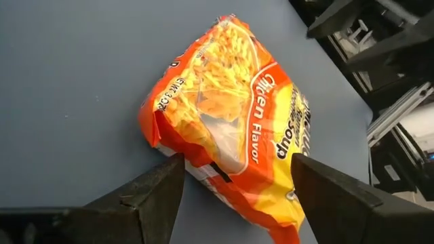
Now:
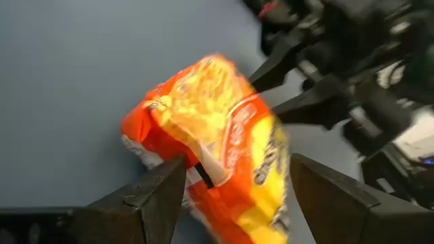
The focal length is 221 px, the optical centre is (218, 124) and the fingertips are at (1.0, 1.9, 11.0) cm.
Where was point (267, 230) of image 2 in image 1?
[286, 202]
